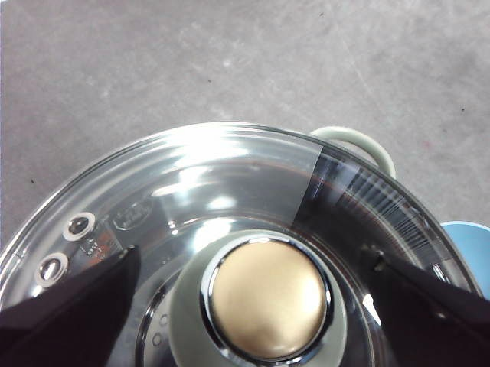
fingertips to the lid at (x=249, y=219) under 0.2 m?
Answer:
Yes.
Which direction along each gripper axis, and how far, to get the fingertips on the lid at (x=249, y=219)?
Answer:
Left: 0.001 m, down: 0.045 m and forward: 0.119 m.
